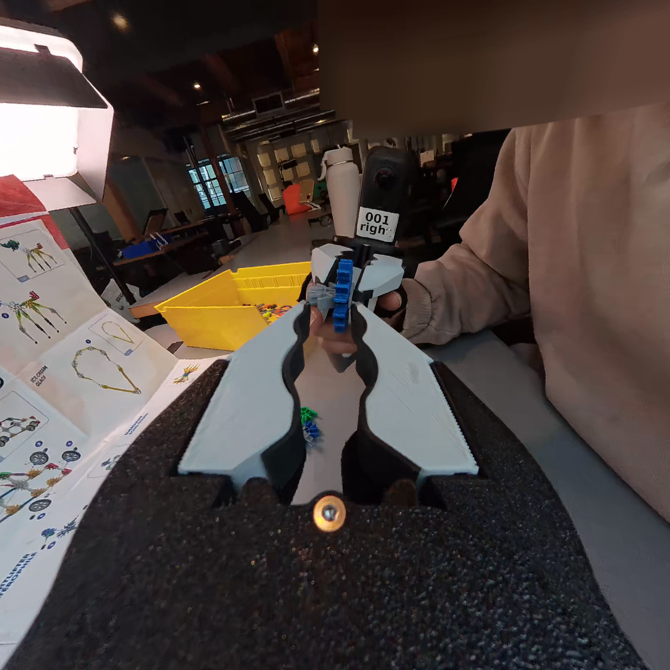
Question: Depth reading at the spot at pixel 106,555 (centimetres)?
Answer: Close to 4.9 cm.

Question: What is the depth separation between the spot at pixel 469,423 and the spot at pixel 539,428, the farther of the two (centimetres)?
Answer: 18.5 cm, approximately.

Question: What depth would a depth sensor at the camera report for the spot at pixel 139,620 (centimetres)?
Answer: I'd say 4.0 cm.

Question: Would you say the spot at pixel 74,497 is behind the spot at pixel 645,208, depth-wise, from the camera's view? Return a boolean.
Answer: true

